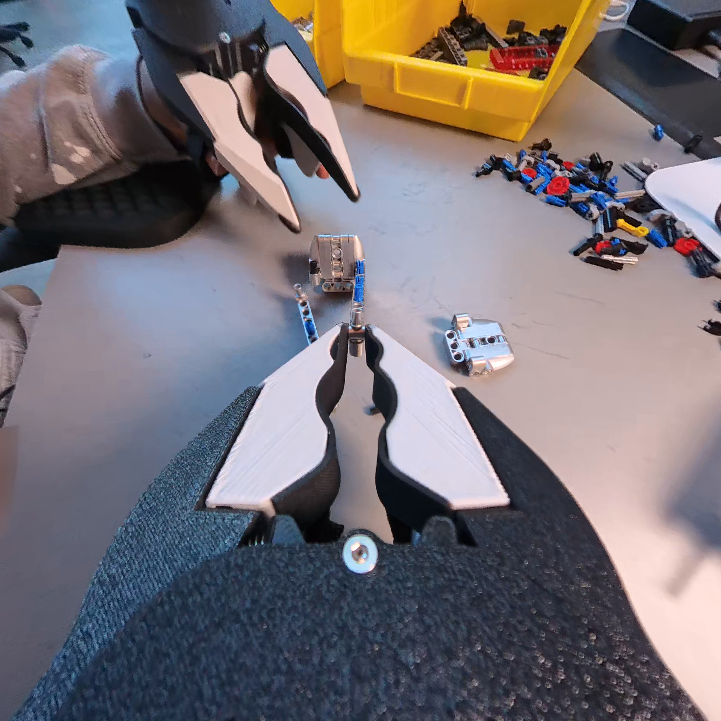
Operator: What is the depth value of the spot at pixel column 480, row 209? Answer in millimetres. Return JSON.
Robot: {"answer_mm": 261}
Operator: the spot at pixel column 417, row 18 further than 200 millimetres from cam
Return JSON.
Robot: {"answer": true}
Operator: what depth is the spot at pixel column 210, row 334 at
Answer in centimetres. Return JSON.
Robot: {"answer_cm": 21.9}
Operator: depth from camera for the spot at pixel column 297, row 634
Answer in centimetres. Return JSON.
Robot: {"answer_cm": 4.3}
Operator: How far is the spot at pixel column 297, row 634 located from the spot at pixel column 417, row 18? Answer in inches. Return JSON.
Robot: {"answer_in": 22.3}
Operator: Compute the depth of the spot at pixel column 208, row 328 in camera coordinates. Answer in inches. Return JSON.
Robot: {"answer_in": 8.7}
